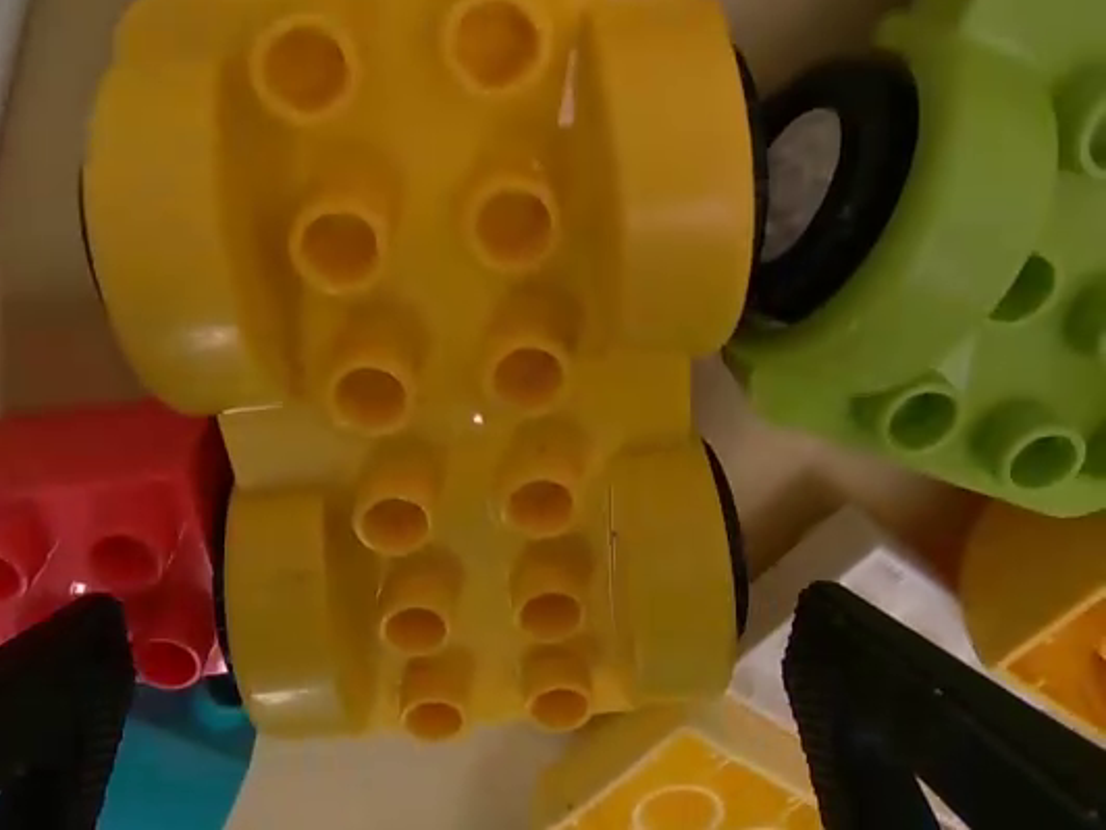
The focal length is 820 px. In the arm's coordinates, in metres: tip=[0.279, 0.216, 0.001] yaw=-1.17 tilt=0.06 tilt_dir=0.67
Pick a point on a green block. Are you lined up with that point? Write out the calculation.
Green block: at (894, 367)
Where the gripper would land: (462, 633)
Offset right in the image ≈ 0.042 m
Offset up in the image ≈ 0.035 m
Image right, in the arm's axes = (cos(yaw), sin(yaw)) = (cos(-1.17), sin(-1.17)) = (0.390, -0.921)
Image up, in the arm's axes = (-sin(yaw), cos(yaw)) = (0.921, 0.390)
Move = offset right × image right + offset up × image up = 0.042 × (0.390, -0.921) + 0.035 × (0.921, 0.390) = (0.049, -0.025) m
Goal = tip + move = (0.279, 0.216) + (0.049, -0.025) = (0.328, 0.191) m
Length of the move = √(0.049² + (-0.025)²) = 0.055 m
Lined up (within 0.02 m)? 0.055 ≥ 0.02, so no
